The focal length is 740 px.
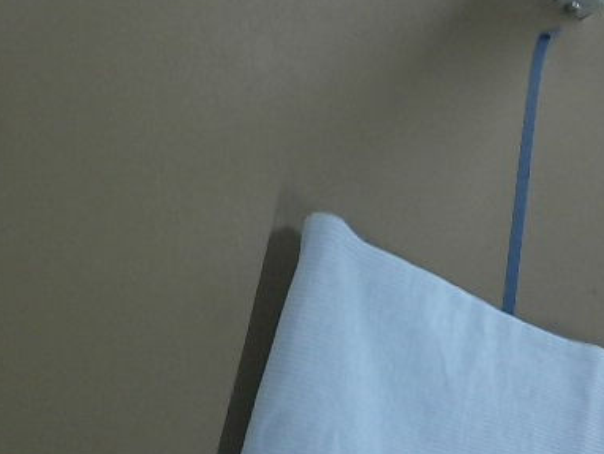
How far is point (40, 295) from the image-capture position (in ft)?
0.93

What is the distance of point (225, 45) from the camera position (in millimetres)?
358

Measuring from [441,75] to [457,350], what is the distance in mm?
161

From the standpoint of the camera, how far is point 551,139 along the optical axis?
1.596ft

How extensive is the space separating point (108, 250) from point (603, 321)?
324 mm

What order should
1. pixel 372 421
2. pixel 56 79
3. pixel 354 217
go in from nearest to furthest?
1. pixel 56 79
2. pixel 372 421
3. pixel 354 217

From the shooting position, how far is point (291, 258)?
0.36 metres

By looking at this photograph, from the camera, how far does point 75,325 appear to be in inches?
11.36

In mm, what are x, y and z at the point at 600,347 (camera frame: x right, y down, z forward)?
(183, 74, 469)

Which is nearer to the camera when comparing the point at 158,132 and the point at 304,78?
the point at 158,132

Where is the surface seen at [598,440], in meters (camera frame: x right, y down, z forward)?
(0.172, 0.125, 0.444)

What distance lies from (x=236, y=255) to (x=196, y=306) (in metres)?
0.03

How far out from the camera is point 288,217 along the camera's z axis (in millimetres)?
359

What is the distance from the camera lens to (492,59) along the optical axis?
0.47 m

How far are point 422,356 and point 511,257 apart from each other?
9.8 cm

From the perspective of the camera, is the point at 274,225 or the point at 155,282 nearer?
the point at 155,282

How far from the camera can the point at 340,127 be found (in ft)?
1.28

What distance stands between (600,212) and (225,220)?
281 millimetres

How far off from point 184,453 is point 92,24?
19.0 centimetres

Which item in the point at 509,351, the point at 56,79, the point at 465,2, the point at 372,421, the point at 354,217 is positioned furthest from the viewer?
the point at 465,2

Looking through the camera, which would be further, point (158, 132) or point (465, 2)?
point (465, 2)

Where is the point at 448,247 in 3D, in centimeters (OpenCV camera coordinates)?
(8.1, 1.1, 41.6)

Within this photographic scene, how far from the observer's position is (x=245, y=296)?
336 mm
